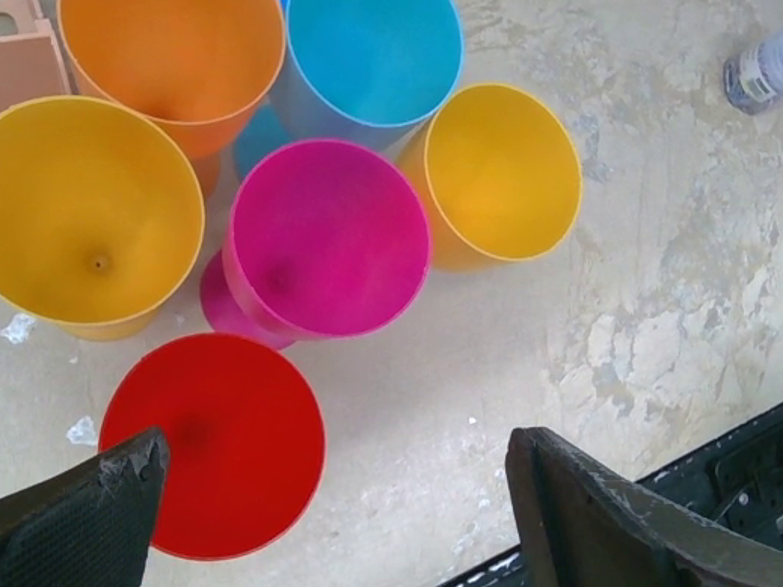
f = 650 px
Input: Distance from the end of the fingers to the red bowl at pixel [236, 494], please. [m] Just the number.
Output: 0.140
